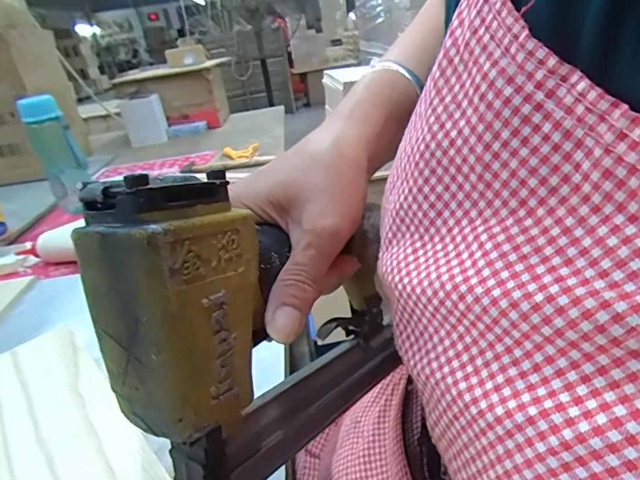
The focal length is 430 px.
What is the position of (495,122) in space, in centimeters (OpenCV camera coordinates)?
(5.5, -3.7, 13.7)

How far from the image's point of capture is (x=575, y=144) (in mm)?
121

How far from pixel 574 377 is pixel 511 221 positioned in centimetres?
4.8

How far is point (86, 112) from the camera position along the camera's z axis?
2.384 m

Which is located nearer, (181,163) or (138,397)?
(138,397)

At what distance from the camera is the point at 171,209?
0.161m

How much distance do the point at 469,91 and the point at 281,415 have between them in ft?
0.598

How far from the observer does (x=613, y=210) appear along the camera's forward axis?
112 mm

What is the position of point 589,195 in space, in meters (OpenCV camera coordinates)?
(0.073, -0.012, 0.118)

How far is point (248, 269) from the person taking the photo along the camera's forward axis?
18.5 cm

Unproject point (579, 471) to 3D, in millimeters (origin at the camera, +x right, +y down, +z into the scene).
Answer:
(62, 56, 105)

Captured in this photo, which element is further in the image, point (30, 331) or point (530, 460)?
point (30, 331)

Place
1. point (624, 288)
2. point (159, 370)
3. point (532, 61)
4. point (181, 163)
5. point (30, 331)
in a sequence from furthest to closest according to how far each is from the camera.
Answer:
point (181, 163)
point (30, 331)
point (159, 370)
point (532, 61)
point (624, 288)

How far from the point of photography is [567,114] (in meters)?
0.121

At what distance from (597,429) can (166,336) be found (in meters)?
0.133

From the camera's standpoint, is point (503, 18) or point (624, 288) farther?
point (503, 18)

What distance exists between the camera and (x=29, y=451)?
0.270 meters

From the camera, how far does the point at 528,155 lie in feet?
0.431

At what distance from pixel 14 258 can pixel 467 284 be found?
0.830 m

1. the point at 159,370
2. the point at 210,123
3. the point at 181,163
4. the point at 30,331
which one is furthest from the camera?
the point at 210,123

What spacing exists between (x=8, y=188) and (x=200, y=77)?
70.8 cm

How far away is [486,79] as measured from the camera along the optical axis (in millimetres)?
139

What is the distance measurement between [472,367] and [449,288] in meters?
0.026
